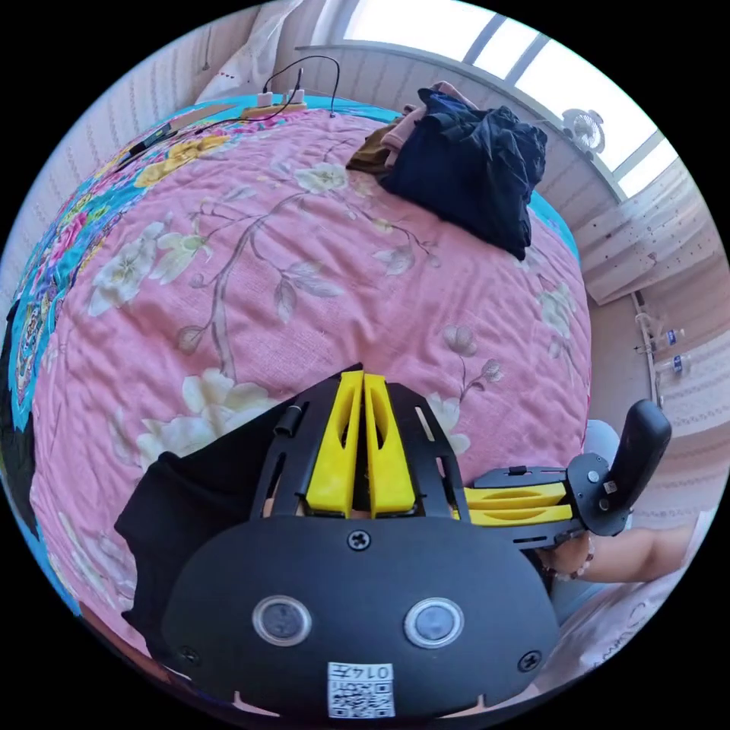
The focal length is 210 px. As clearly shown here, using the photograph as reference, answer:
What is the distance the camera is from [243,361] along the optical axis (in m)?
0.138

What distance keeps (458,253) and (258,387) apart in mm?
246

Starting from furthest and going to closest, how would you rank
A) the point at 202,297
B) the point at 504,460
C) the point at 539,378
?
1. the point at 539,378
2. the point at 504,460
3. the point at 202,297

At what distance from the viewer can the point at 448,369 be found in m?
0.173

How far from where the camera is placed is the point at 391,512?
0.060m

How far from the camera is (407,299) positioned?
0.182m

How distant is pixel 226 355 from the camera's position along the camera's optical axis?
135mm

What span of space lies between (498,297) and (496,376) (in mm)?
99

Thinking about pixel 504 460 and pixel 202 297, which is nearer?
pixel 202 297

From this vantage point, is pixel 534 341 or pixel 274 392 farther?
pixel 534 341

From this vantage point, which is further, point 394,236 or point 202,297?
point 394,236

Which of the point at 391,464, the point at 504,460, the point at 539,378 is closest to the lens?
the point at 391,464

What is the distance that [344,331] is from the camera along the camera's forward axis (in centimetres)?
16.3

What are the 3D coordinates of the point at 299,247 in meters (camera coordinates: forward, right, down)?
(0.167, -0.061, -0.113)

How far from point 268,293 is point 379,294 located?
0.092 m

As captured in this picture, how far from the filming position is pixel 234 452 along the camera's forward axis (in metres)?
0.129

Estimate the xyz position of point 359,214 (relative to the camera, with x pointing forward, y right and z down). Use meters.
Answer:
(0.195, -0.009, -0.173)

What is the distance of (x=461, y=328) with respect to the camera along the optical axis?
186 mm

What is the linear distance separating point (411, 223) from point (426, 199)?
0.052m

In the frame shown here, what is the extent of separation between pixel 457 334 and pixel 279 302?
155mm

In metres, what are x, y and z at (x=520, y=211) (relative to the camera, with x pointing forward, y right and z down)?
(0.198, 0.212, -0.225)

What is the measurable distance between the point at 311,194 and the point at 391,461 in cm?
27.0

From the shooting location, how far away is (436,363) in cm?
17.2
